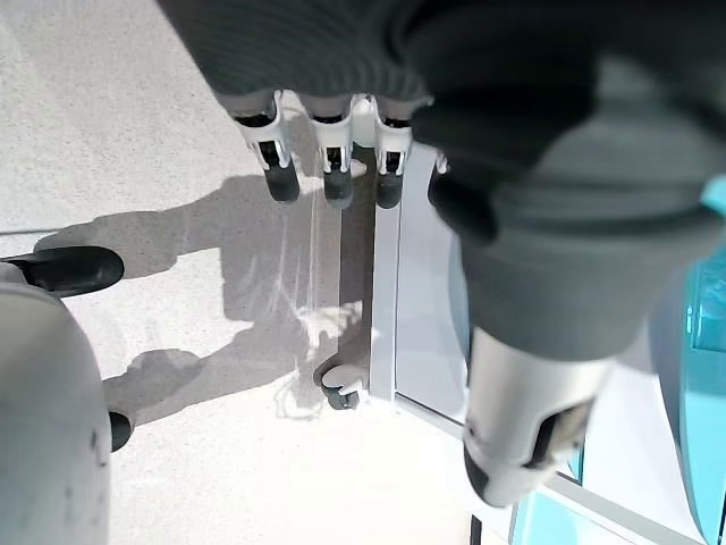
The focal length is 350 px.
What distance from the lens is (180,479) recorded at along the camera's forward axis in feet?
2.100

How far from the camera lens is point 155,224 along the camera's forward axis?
1.974 feet

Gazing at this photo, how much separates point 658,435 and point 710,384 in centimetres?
6.5

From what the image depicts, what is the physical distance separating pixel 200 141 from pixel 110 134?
13.3cm

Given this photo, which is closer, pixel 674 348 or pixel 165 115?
pixel 674 348

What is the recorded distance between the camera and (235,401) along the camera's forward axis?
0.691 meters

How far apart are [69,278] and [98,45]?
1.193 ft

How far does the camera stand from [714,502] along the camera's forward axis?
29.7cm

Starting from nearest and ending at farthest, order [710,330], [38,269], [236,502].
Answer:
[710,330] → [38,269] → [236,502]

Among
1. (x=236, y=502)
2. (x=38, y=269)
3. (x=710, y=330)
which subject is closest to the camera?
(x=710, y=330)

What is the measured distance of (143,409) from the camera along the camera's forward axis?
0.602 meters

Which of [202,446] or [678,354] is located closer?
[678,354]

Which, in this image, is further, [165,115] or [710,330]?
[165,115]

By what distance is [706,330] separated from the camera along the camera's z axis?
300 mm

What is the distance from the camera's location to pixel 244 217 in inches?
26.88

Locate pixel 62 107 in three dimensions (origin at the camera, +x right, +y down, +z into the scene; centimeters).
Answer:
(-44.0, -28.7, 52.6)

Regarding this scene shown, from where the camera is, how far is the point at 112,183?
566mm

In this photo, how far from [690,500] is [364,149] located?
0.744 metres

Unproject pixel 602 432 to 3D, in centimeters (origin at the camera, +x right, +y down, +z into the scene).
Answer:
(25.3, 13.6, 36.5)

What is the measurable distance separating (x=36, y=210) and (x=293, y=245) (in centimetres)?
40.2

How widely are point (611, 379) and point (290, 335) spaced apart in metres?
0.561

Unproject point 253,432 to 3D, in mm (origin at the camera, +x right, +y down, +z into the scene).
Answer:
(-214, 270, 717)

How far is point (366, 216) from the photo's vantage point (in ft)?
2.624
